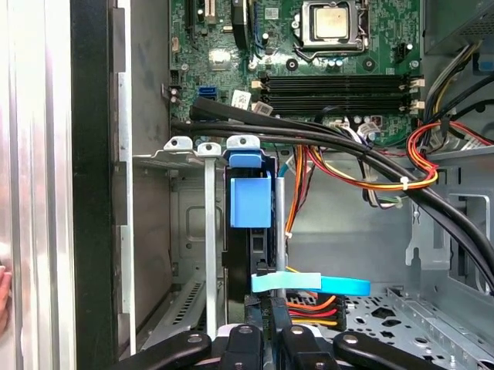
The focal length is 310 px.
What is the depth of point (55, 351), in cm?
32.6
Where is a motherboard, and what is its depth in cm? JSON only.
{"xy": [297, 57], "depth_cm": 29.8}
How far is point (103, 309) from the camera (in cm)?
14.6
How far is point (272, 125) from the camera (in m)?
0.231
